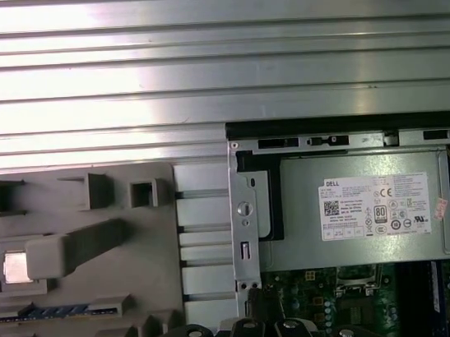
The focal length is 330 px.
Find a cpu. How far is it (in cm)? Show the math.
Pixel: (14, 265)
Opposite edges: (16, 253), (17, 283)
Size in pixels = √((17 − 16)² + (283 − 253)²) = 30 px
Actual size ≈ 3.3 cm
Depth = focal length × actual size ÷ size in pixels = 330 × 3.3 ÷ 30 = 36.3 cm
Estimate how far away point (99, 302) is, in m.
0.358
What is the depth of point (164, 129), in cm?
38.3
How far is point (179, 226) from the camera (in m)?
0.379
